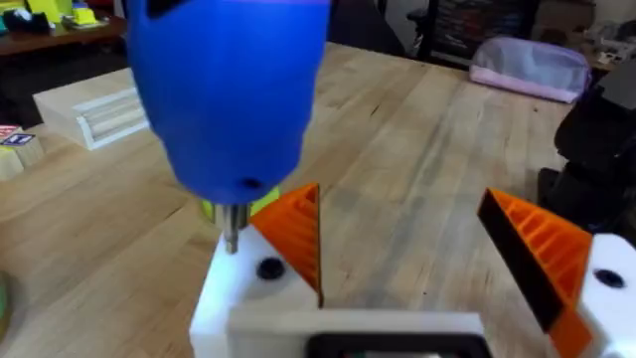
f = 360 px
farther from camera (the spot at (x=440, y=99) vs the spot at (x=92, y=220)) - The spot at (x=440, y=99)
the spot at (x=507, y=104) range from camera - 75cm
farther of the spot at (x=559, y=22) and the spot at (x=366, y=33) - The spot at (x=366, y=33)
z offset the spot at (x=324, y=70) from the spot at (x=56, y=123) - 32cm
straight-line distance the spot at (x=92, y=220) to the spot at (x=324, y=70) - 61cm
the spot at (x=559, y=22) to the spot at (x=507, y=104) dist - 138cm
